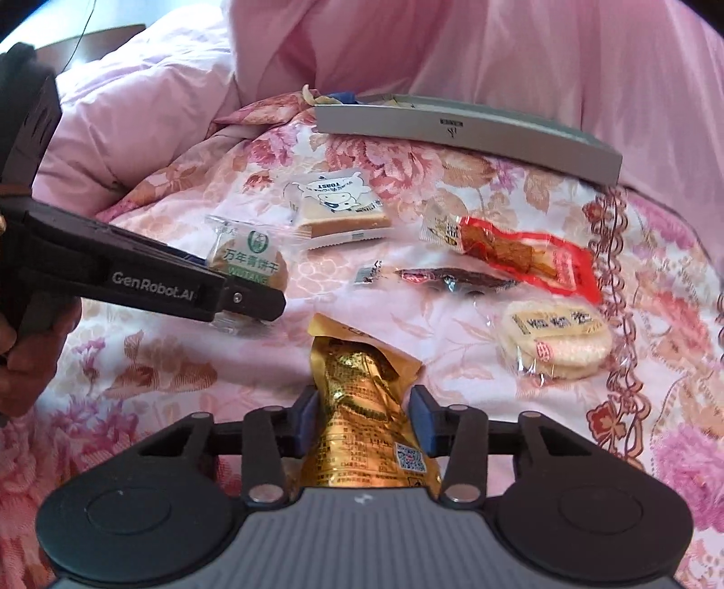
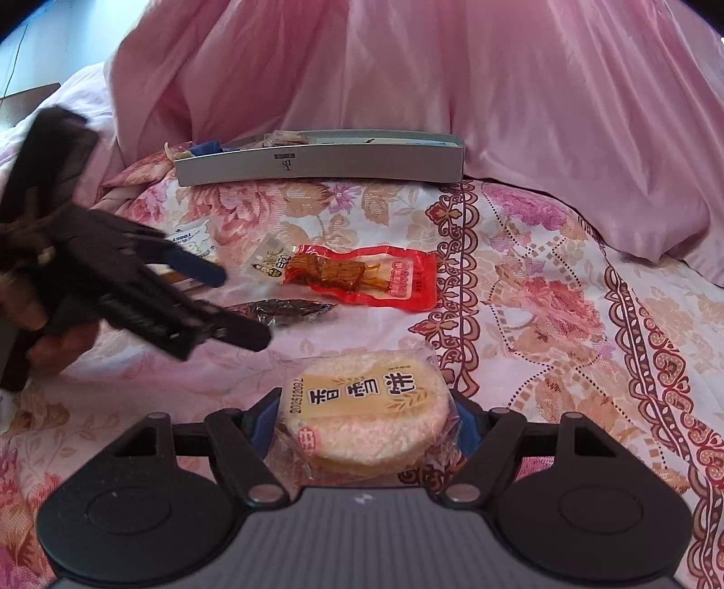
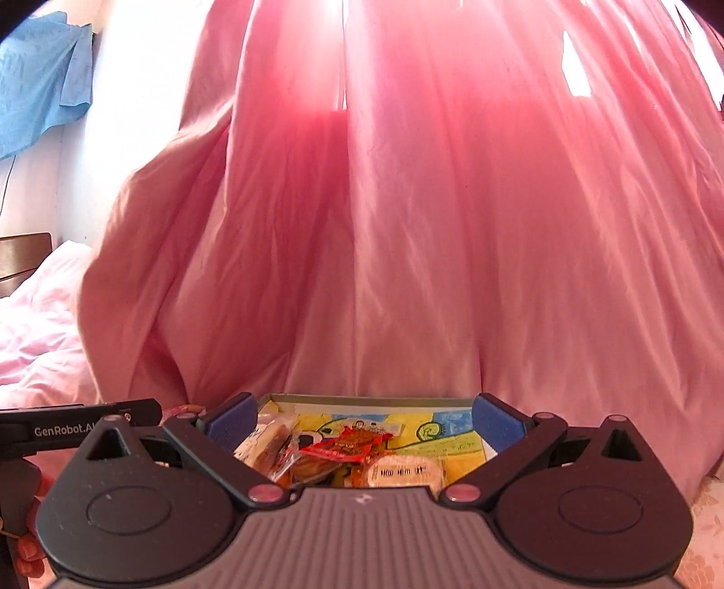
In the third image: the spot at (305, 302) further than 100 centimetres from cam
no

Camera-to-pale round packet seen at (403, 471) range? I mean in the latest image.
Close to 29.2 centimetres.

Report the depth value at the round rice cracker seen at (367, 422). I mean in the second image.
Around 10.6 centimetres.

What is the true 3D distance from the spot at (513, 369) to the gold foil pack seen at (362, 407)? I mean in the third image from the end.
Best guess: 9.0 centimetres.

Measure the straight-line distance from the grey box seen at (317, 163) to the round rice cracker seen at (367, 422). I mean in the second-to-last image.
Just about 28.0 centimetres.

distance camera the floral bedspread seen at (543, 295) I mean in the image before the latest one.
Maybe 25.2 centimetres.

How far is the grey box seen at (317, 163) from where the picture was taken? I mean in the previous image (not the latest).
That's 30.9 centimetres.

